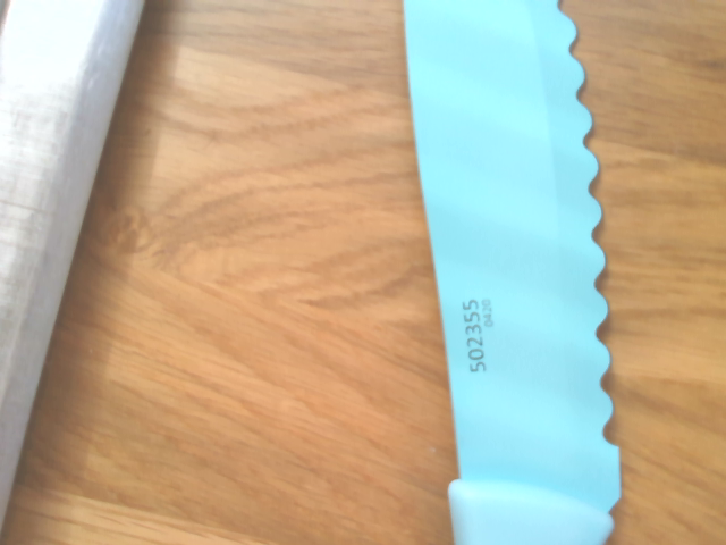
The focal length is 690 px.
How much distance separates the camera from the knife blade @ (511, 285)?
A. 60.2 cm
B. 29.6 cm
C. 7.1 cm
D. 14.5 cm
D. 14.5 cm
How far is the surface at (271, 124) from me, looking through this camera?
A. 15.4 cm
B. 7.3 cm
A. 15.4 cm
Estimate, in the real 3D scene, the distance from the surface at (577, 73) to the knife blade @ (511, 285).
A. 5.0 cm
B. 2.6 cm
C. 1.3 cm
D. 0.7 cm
A. 5.0 cm
